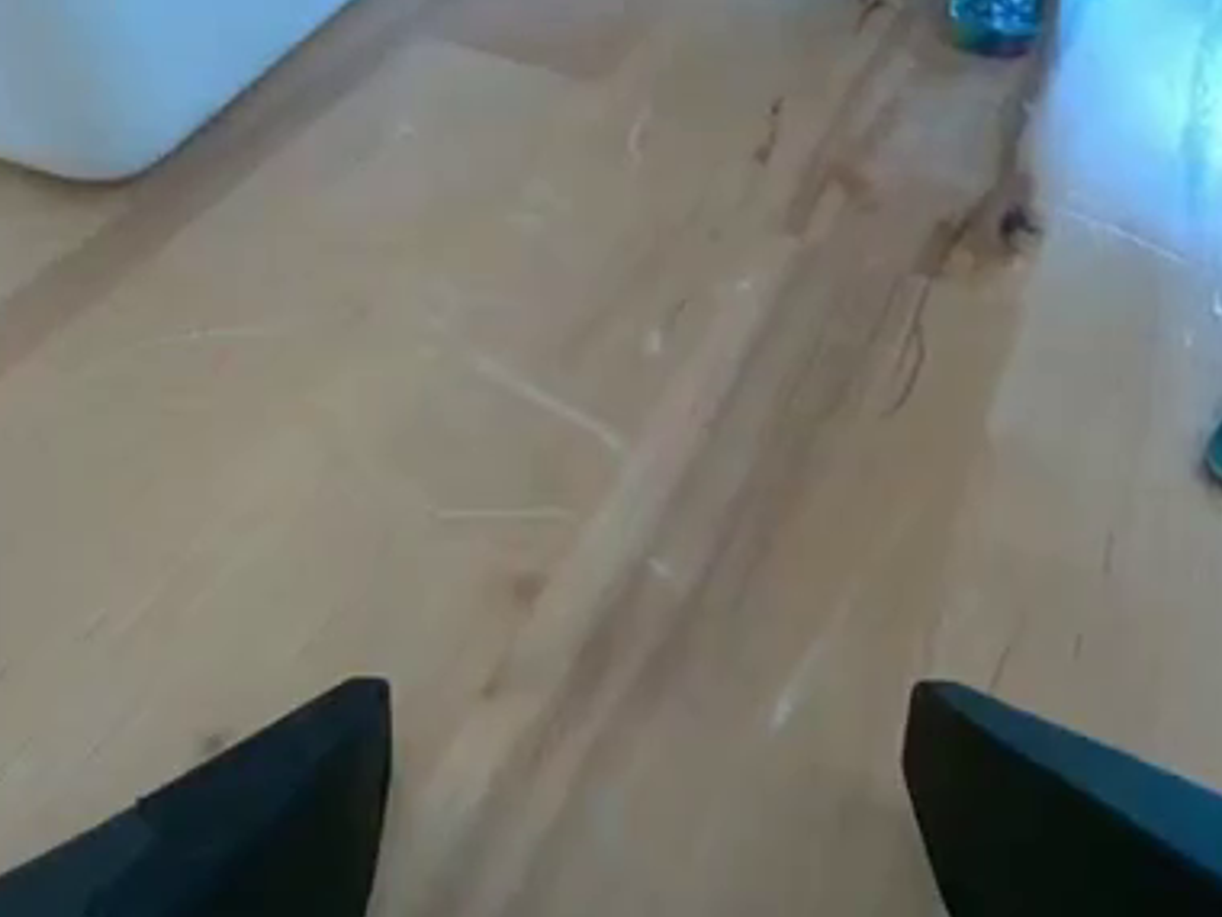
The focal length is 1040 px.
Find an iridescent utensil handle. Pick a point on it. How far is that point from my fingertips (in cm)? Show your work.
Where the fingertips would meet: at (626, 735), depth ≈ 11.0 cm
Iridescent utensil handle: at (995, 33), depth ≈ 21.8 cm
Ahead = object depth − fingertip depth = 21.8 − 11.0 = 10.8 cm
Right of the fingertips ≈ 8.8 cm
Down from the fingertips ≈ -12.9 cm
Total distance = √(ahead² + right² + down²) = √(10.8² + 8.8² + (-12.9)²) = 19.0 cm
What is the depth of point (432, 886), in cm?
10.7
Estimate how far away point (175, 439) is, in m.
0.145
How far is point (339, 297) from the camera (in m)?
0.165
